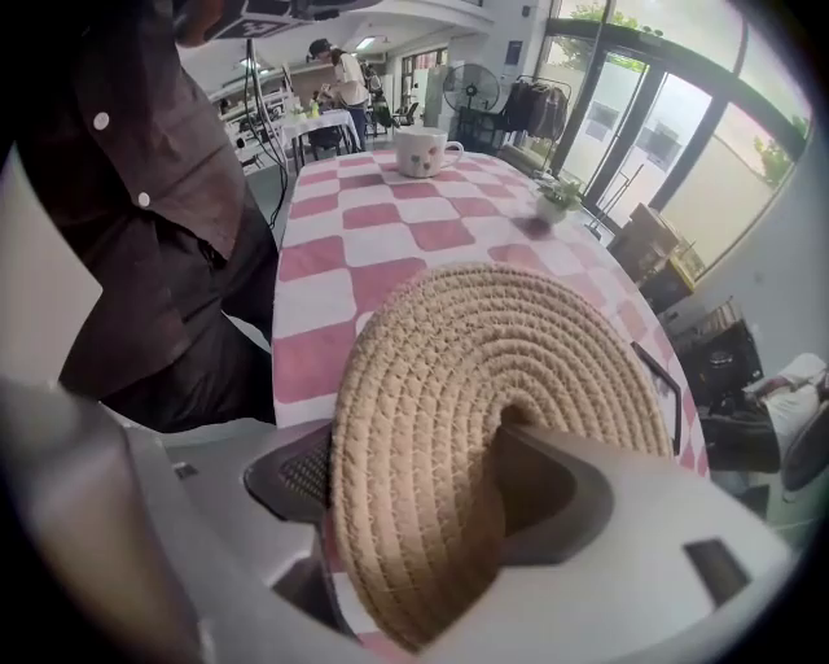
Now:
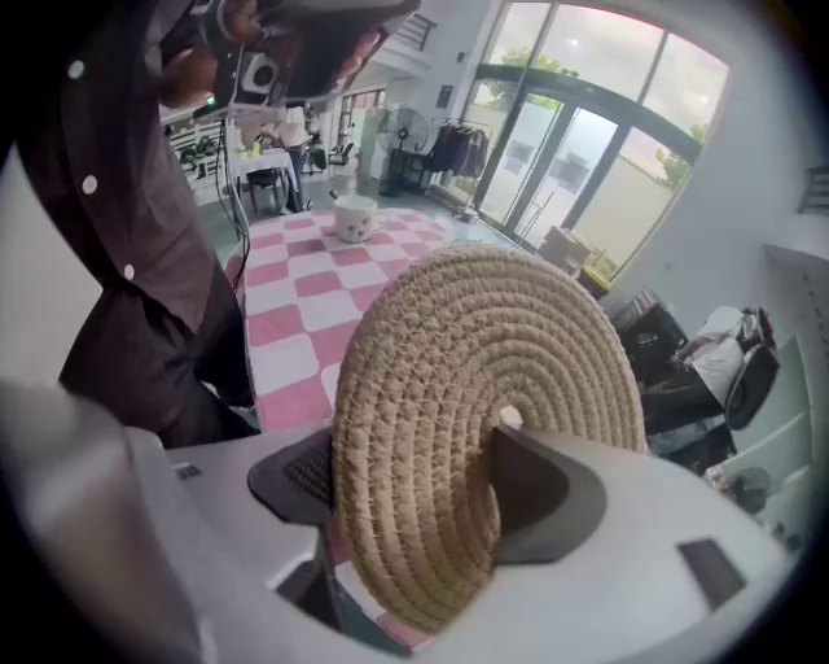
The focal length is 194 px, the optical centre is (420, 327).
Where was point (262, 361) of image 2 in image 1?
[289, 298]
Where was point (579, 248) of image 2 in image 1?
[667, 234]
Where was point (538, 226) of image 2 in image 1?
[623, 201]
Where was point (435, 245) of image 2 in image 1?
[515, 192]
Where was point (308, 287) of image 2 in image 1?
[359, 219]
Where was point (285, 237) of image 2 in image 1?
[339, 173]
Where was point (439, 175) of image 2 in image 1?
[513, 136]
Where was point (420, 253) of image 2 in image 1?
[499, 195]
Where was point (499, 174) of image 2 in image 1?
[580, 138]
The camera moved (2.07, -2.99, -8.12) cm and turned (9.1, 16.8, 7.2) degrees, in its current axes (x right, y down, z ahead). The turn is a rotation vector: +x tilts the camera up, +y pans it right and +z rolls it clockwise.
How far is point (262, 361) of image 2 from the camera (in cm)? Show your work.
Same point in image 1: (289, 298)
Lens distortion: too large to triangulate
Estimated depth ~ 22.2 cm
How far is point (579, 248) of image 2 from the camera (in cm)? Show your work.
Same point in image 1: (667, 234)
Lens distortion: too large to triangulate
Estimated depth ~ 185.5 cm
